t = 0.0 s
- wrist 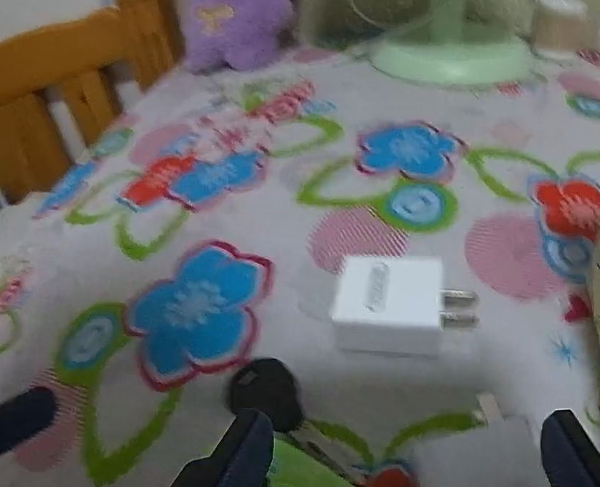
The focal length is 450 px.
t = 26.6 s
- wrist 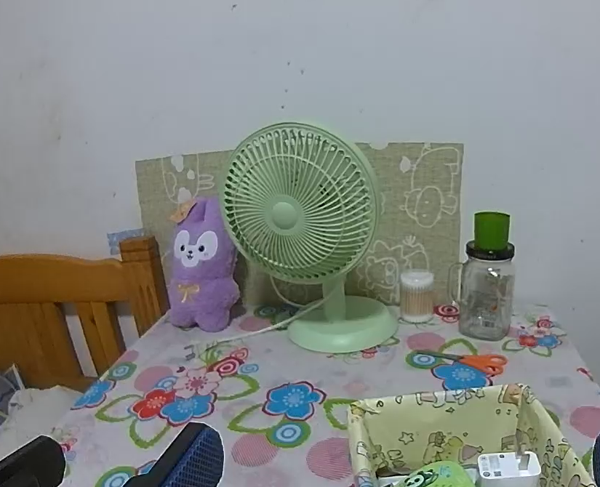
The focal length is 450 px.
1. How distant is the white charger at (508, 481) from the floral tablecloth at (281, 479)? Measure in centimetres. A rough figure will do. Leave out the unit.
22
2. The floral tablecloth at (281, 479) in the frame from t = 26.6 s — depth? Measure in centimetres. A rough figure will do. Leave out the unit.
39
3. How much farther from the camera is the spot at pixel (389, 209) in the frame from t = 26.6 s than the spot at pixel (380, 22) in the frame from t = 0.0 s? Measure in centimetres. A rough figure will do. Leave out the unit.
23
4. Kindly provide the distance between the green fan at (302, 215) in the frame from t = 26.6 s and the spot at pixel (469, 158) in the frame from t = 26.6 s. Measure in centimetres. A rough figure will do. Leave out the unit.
33
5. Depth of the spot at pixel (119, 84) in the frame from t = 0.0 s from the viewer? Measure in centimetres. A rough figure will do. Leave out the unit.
64
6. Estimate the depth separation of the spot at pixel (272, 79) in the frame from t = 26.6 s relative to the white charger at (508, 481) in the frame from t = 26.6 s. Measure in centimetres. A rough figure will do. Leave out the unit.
47
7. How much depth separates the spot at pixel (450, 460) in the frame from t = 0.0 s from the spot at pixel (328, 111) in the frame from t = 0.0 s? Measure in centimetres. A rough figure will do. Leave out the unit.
24
